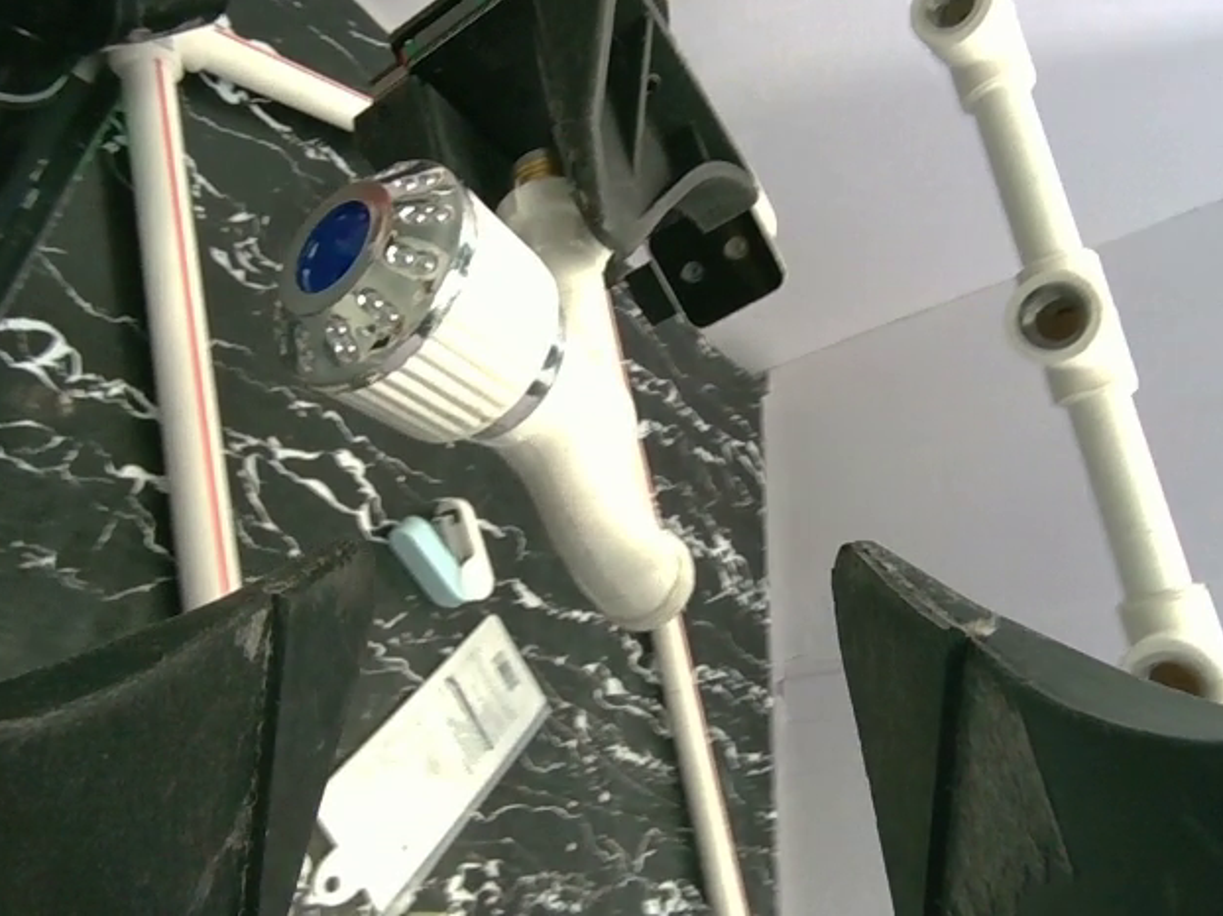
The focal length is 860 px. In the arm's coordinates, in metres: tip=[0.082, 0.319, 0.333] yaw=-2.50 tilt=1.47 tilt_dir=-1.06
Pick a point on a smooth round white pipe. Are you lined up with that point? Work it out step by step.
Smooth round white pipe: pixel (148, 69)
Spot straight below the gripper: (594, 555)
Offset right in the picture ≈ -0.033 m
Offset up in the picture ≈ 0.335 m
Picture right, in the arm's axes = (cos(yaw), sin(yaw)) = (cos(-2.50), sin(-2.50)) = (-0.801, -0.598)
Picture up, in the arm's axes = (-sin(yaw), cos(yaw)) = (0.598, -0.801)
Move = offset right × picture right + offset up × picture up = -0.033 × (-0.801, -0.598) + 0.335 × (0.598, -0.801) = (0.227, -0.249) m
Target = tip + move = (0.082, 0.319) + (0.227, -0.249) = (0.309, 0.070) m
Distance to move = √(0.227² + (-0.249)²) = 0.337 m
Lined up (within 0.02 m)? 0.337 ≥ 0.02, so no
